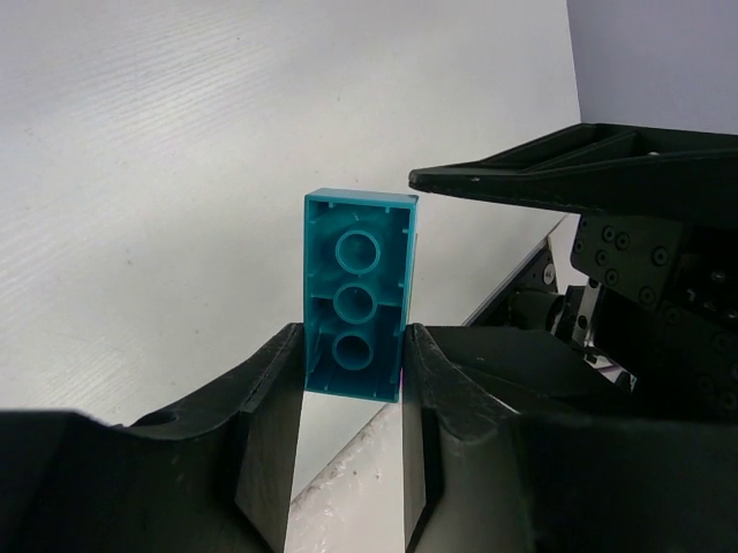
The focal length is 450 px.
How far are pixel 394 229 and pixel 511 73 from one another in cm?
46.5

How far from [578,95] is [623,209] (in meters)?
0.601

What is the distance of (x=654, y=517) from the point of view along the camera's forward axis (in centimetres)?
3.0

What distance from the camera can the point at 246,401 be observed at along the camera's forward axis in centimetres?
8.5

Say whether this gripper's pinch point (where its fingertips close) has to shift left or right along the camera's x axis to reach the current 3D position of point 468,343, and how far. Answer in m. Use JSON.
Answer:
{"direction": "right", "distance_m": 0.048}

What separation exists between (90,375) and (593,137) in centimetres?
30.5

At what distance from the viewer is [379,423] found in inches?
18.40

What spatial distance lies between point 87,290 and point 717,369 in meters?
0.310

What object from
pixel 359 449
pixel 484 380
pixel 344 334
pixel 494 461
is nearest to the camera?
pixel 494 461

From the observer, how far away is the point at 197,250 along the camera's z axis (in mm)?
312

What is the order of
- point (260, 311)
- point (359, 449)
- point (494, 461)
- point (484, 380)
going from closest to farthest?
point (494, 461) → point (484, 380) → point (260, 311) → point (359, 449)

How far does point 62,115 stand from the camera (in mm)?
249

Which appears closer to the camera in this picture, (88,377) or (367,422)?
(88,377)

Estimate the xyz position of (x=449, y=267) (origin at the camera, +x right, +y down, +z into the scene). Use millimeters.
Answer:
(93, -17, 495)

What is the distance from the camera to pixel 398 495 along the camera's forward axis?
0.509 metres

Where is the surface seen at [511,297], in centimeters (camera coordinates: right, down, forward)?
(18.7, 1.8, 57.4)

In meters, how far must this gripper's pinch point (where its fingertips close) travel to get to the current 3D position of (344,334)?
0.012

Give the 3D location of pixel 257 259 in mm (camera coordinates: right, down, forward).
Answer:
(-81, -18, 344)

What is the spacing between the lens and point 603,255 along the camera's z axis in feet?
0.592

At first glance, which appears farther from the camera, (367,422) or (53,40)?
(367,422)

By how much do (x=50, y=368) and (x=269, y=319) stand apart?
0.147 m

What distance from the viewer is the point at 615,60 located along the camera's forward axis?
1.969 feet

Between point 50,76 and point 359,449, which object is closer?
point 50,76

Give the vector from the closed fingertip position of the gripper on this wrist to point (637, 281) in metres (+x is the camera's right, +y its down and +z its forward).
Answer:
(0.106, -0.018, 0.015)

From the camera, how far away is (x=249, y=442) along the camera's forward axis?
0.263 feet

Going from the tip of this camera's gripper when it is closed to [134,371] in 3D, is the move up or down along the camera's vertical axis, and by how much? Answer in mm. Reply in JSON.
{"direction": "down", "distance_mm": 42}

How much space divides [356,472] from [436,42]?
430mm
